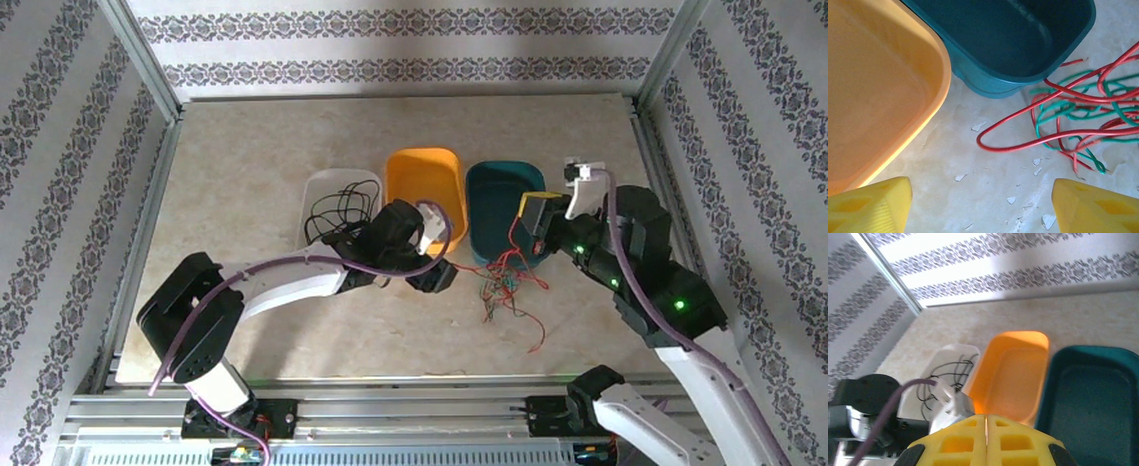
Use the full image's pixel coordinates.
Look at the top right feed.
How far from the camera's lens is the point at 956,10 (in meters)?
0.229

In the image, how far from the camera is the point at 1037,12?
0.244m

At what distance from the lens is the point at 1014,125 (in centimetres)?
20.6

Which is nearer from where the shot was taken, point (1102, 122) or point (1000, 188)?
point (1000, 188)

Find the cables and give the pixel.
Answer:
(1080, 116)

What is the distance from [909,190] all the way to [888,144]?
88mm

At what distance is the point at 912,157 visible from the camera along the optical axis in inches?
6.89

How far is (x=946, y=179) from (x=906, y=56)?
125mm

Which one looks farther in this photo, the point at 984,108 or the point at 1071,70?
the point at 1071,70

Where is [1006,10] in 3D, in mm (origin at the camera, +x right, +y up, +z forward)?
(33, 139, 246)

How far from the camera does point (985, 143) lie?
19.4 centimetres

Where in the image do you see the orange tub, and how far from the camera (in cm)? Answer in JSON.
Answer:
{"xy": [877, 88], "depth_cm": 18.2}

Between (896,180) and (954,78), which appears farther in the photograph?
(954,78)

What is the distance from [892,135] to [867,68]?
0.237 ft

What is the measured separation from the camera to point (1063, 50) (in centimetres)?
20.0

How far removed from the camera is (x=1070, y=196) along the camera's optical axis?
7.7 centimetres

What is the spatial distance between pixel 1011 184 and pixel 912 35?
161mm

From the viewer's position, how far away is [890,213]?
0.244ft

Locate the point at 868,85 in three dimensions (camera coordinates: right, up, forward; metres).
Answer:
(-0.106, 0.031, 0.181)
